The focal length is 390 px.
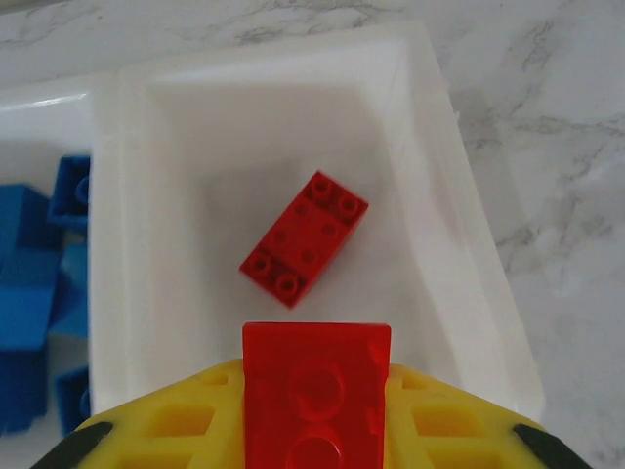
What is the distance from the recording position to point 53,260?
172 mm

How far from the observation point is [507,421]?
0.064 metres

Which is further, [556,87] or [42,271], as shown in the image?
[556,87]

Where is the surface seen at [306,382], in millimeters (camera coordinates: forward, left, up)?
(76, 1, -29)

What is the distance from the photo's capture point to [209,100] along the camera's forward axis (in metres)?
0.153

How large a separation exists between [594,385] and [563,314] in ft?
0.113

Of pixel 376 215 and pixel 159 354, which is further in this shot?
pixel 376 215

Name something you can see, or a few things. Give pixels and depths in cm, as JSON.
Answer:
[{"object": "red brick", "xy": [316, 390], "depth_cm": 7.6}]

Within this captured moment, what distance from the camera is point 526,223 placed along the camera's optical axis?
20.5 cm

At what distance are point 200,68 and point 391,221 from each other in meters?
0.118

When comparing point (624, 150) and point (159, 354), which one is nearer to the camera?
point (159, 354)

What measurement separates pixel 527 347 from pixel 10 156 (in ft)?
0.717

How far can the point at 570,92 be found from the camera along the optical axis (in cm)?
22.7

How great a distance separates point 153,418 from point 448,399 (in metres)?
0.053

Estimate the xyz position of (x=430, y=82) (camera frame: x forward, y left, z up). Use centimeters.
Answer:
(14.2, -4.4, 5.8)

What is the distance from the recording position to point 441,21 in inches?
9.65

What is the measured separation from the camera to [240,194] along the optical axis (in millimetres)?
212

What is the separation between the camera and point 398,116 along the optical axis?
6.74 inches
